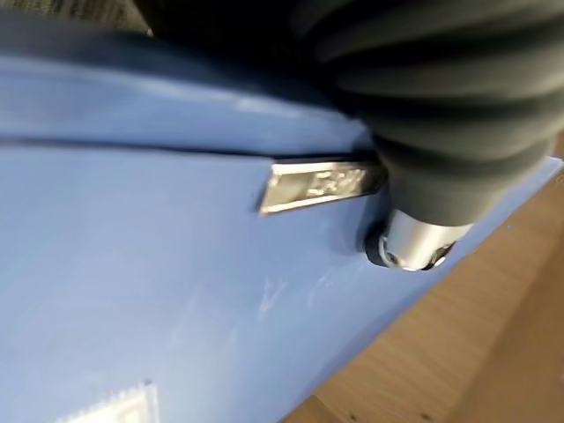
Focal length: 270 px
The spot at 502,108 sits 47 millimetres from the camera.
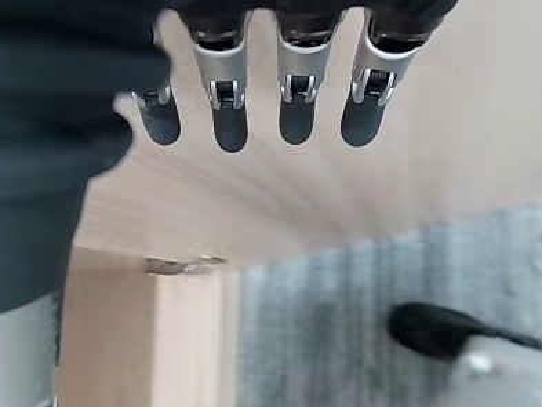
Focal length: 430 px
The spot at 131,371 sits 621 millimetres from the camera.
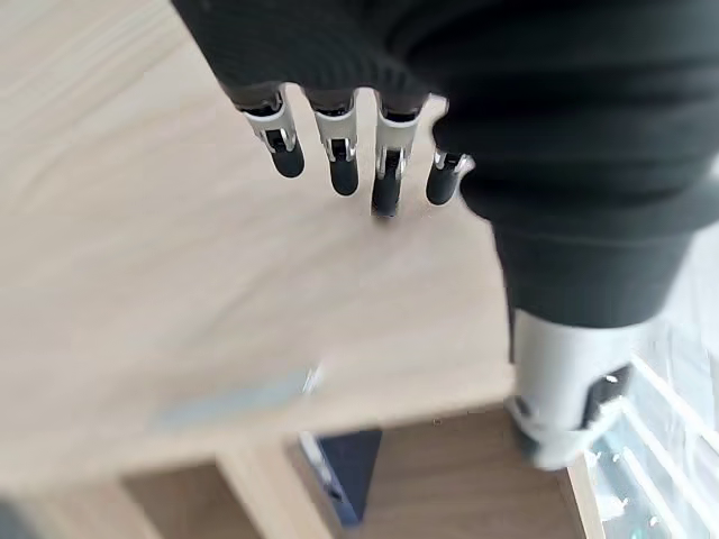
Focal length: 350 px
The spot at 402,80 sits 73 millimetres from the camera.
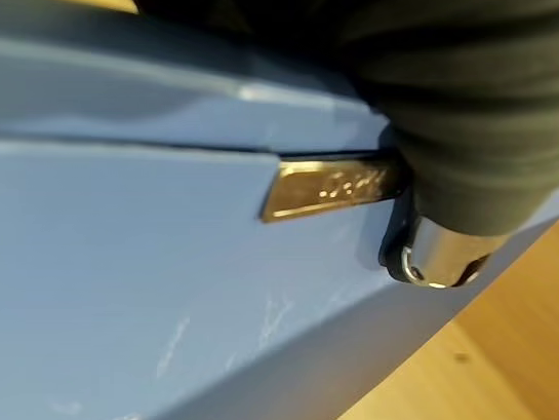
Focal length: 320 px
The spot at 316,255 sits 81 millimetres from the camera.
